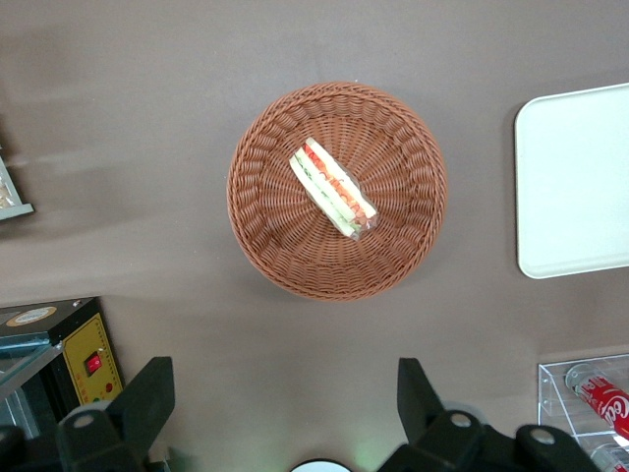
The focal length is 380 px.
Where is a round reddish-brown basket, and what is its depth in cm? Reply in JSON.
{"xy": [274, 230], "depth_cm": 56.8}
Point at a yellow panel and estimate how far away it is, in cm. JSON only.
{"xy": [70, 354], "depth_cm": 53.0}
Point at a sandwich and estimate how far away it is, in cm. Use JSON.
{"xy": [333, 187], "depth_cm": 47.0}
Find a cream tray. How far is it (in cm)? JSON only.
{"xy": [575, 176], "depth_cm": 55.1}
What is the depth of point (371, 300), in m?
0.608
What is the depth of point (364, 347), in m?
0.629
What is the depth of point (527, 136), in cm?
53.7
